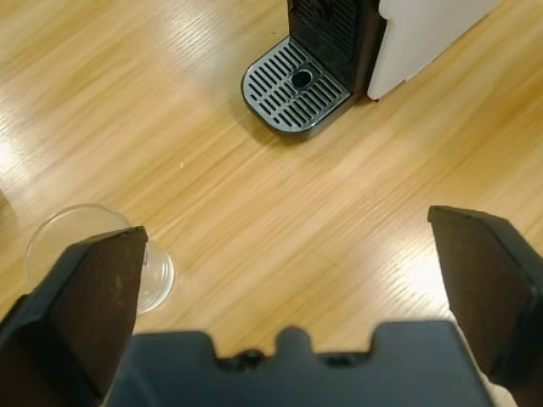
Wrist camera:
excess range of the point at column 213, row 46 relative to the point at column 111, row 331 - 0.298 metres.
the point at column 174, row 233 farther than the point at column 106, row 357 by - 0.237 metres.
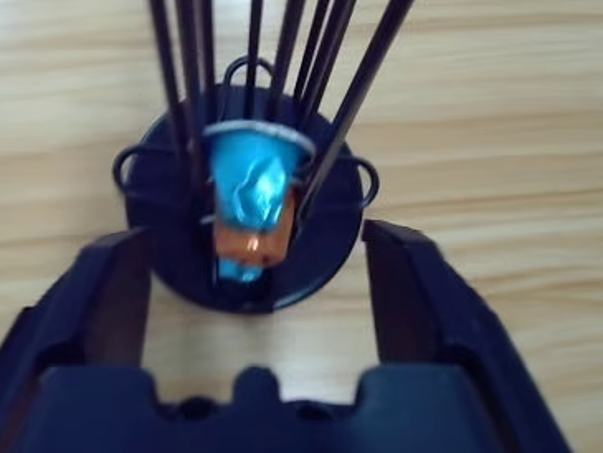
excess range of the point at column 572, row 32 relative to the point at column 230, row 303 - 0.082 metres.
